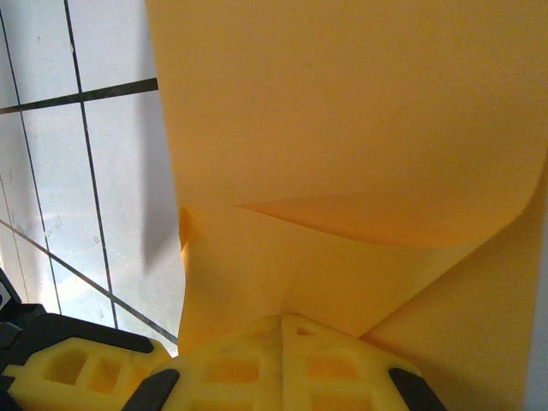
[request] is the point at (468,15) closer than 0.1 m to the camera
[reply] Yep
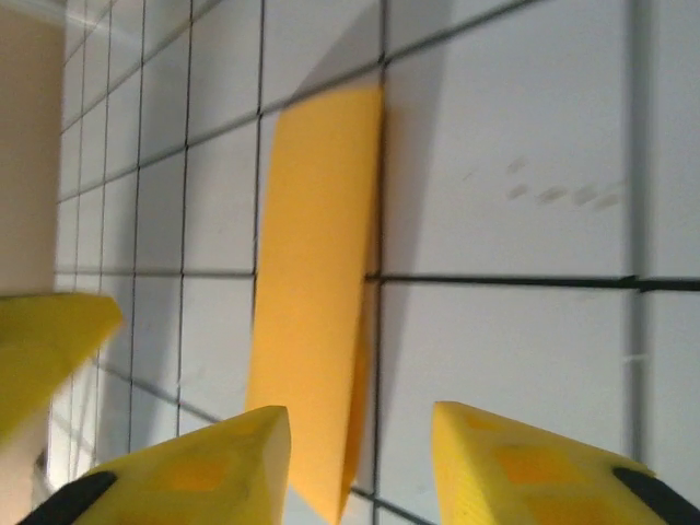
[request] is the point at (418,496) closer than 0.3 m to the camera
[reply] Yep
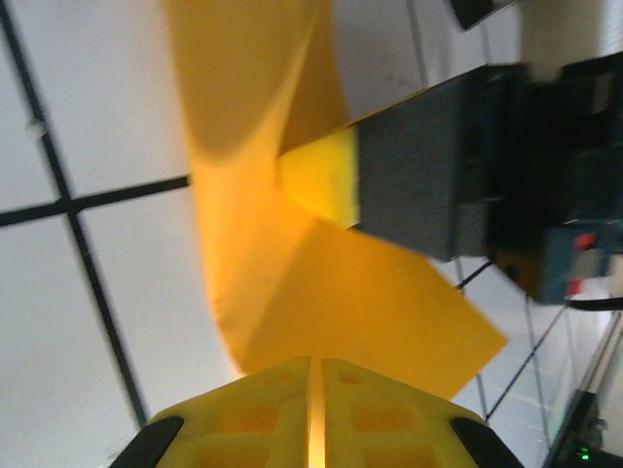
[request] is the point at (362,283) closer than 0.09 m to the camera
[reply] Nope
